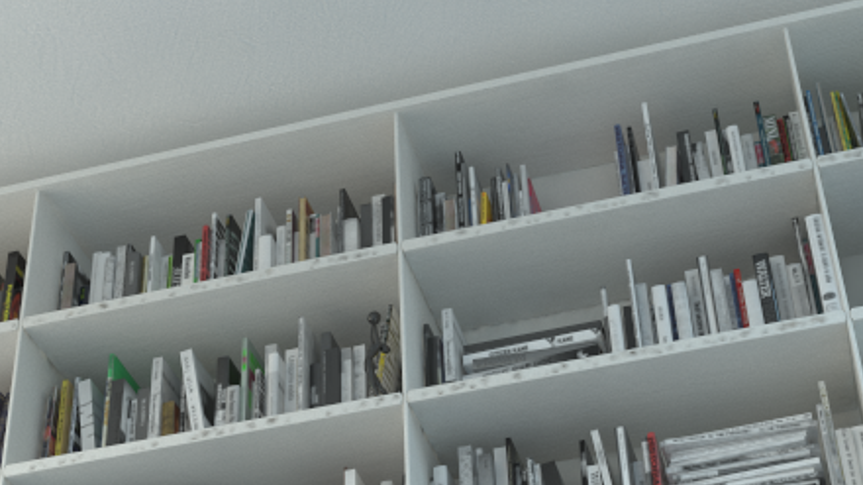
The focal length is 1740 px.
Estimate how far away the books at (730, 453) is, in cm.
327.1
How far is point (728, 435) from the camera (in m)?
3.300
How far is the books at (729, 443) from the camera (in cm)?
329.3
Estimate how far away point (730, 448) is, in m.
3.278
